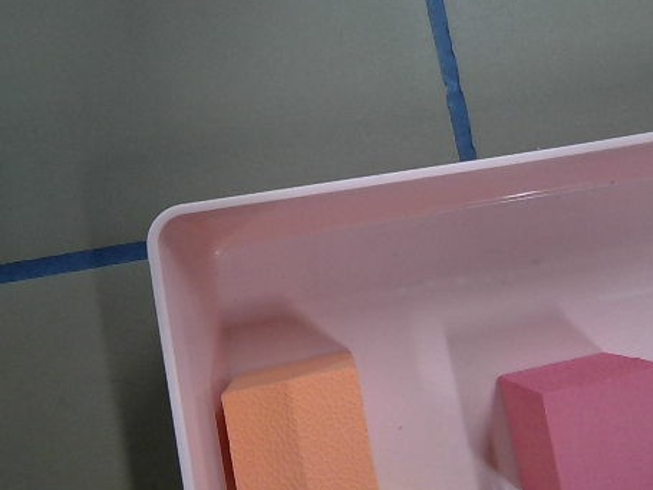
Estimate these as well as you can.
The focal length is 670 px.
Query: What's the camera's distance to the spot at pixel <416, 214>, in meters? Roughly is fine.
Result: 0.36 meters
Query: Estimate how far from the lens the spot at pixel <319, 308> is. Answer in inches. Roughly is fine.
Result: 14 inches
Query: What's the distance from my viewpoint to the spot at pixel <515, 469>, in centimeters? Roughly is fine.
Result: 35 centimeters
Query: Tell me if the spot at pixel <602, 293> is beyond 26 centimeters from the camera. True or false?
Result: true
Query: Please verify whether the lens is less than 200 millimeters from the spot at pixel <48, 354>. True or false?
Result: false
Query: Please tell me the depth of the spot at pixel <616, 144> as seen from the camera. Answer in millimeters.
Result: 270 millimeters
